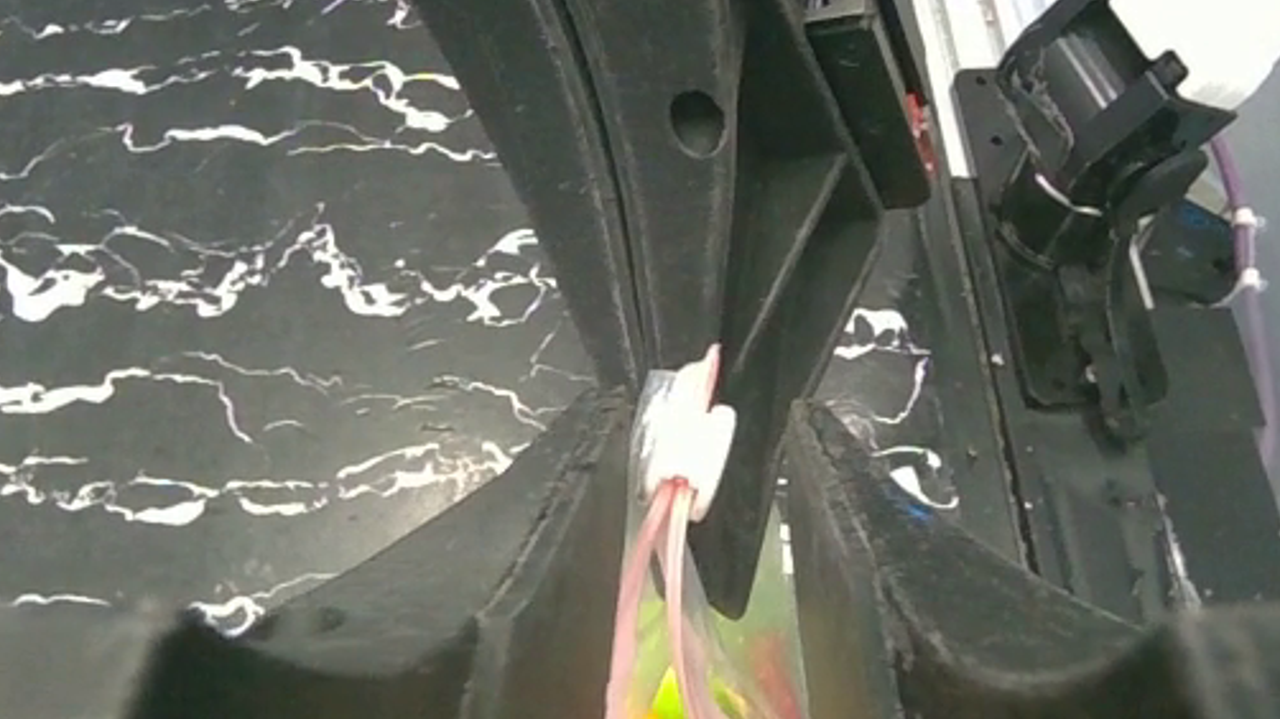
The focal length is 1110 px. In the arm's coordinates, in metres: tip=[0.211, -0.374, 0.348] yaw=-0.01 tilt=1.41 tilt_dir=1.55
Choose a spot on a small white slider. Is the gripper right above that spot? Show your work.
Small white slider: at (684, 419)
Spot straight below the gripper: (695, 455)
Offset right in the image ≈ -0.002 m
Offset up in the image ≈ 0.005 m
Image right, in the arm's axes = (cos(yaw), sin(yaw)) = (cos(-0.01), sin(-0.01)) = (1.000, -0.010)
Image up, in the arm's axes = (-sin(yaw), cos(yaw)) = (0.010, 1.000)
Move = offset right × image right + offset up × image up = -0.002 × (1.000, -0.010) + 0.005 × (0.010, 1.000) = (-0.002, 0.005) m
New position = tip + move = (0.211, -0.374) + (-0.002, 0.005) = (0.209, -0.369) m
Distance to move = √((-0.002)² + 0.005²) = 0.005 m
Lined up (within 0.02 m)? 0.005 < 0.02, so yes
